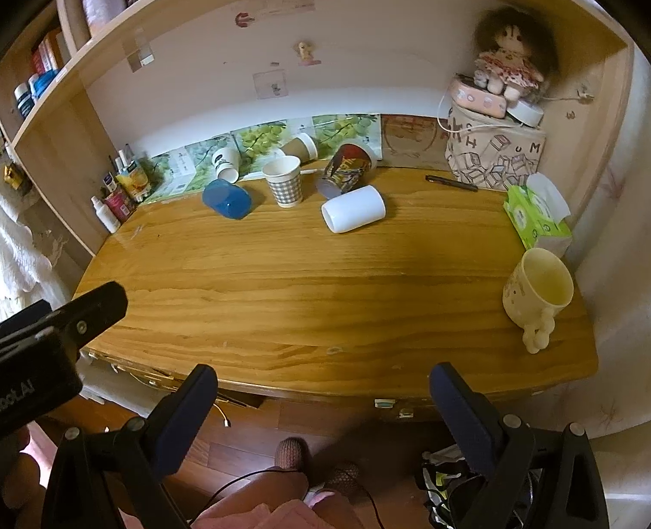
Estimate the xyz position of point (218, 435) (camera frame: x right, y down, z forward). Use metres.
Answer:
(-0.442, 0.687, 0.857)

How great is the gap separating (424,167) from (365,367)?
448mm

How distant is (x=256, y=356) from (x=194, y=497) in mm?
1021

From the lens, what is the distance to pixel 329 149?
1.983 feet

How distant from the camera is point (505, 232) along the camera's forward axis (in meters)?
0.399

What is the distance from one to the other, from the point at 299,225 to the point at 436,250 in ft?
0.769

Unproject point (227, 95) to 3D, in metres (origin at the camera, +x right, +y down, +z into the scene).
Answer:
(-0.224, -0.400, 0.498)

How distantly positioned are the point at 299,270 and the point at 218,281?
137mm

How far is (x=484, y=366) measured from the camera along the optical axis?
10.70 inches

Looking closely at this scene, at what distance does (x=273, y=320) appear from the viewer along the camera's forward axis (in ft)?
1.161

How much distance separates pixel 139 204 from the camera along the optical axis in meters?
0.648

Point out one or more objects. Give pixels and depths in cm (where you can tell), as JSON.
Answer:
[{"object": "checked paper cup", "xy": [283, 180], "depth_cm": 44.2}, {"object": "black pen", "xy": [452, 182], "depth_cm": 48.1}, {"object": "green tissue box", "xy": [535, 215], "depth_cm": 33.3}, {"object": "yellow mug", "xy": [538, 290]}, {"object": "doll", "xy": [508, 63]}, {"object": "white cup", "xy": [354, 209], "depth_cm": 40.6}]

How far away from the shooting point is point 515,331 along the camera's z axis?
0.291 metres

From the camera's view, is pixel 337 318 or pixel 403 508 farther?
pixel 403 508

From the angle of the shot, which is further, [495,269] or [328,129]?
[328,129]

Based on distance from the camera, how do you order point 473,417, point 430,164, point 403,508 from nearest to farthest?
point 473,417 < point 430,164 < point 403,508

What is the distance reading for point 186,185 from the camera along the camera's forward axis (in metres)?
0.642

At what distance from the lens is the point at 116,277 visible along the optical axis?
469 millimetres
